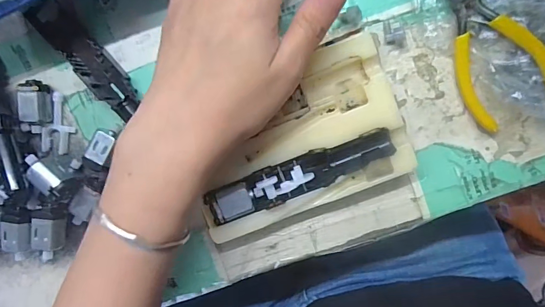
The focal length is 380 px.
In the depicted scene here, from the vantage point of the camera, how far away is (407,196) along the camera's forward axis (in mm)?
256

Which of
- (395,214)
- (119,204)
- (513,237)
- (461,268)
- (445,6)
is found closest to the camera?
(119,204)

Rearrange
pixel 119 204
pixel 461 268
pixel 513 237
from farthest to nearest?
1. pixel 513 237
2. pixel 461 268
3. pixel 119 204

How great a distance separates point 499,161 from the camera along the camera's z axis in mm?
251

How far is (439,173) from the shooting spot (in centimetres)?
25.3

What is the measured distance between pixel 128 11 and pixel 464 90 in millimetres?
224

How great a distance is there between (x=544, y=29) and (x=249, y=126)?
18.0cm

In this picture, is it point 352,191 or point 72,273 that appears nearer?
point 72,273

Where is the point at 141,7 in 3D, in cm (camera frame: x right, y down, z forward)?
(-8.6, -9.6, 24.9)

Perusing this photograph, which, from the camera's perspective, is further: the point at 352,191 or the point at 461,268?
the point at 461,268

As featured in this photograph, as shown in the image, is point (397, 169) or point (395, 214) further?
point (395, 214)

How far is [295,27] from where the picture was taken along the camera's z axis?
7.69 inches

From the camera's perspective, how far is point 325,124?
23.4cm

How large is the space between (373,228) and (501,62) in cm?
13.2

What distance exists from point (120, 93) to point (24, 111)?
63 millimetres

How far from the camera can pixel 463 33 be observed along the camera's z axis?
0.234 meters

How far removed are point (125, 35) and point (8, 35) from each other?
0.082 metres

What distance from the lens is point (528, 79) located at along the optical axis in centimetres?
22.8

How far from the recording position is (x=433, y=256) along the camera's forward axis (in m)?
0.344

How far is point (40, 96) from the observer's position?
248mm

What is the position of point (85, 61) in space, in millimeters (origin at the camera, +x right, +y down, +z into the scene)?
(-123, -60, 250)

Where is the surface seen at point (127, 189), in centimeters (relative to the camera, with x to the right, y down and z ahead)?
(-7.1, 1.8, 18.7)

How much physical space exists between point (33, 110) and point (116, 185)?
10.6 centimetres
